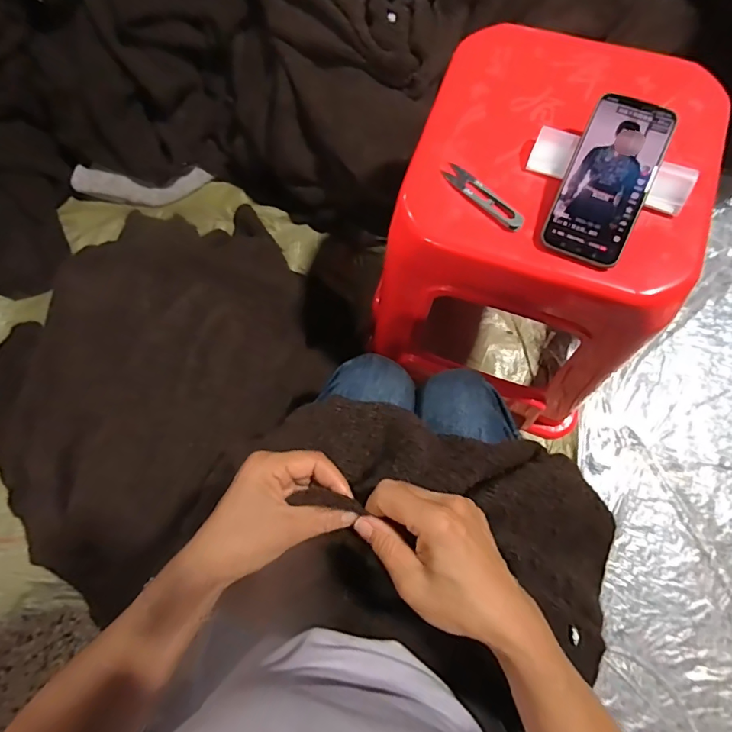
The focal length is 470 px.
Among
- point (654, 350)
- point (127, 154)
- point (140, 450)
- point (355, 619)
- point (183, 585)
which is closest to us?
point (183, 585)

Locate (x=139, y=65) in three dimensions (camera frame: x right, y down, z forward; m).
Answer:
(-0.453, -0.604, 0.901)

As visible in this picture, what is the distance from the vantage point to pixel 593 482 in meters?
0.87

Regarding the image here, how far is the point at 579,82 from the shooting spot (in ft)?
1.60

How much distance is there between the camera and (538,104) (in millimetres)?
487

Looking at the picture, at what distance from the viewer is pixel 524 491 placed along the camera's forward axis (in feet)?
1.44

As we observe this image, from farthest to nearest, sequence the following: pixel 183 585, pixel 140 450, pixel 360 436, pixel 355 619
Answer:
1. pixel 140 450
2. pixel 360 436
3. pixel 355 619
4. pixel 183 585

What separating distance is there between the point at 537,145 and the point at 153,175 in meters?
0.91

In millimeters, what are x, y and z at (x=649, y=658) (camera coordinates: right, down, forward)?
(472, 482, 805)

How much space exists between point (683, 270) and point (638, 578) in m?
0.63

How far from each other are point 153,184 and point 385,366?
2.703 ft

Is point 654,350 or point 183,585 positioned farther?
point 654,350

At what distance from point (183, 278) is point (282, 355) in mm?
185

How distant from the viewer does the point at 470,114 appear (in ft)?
1.62

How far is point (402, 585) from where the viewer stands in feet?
1.05

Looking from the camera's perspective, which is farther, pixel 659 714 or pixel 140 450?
pixel 659 714

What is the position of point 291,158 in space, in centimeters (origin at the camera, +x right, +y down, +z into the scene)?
(-14.5, -40.7, 88.4)

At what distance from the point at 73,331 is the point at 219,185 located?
0.54m

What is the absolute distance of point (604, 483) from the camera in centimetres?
86.8

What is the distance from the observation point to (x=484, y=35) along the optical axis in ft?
1.67

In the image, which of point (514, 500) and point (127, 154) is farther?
point (127, 154)

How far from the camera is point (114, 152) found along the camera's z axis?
1.00 metres

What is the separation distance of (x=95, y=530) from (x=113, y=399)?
208mm
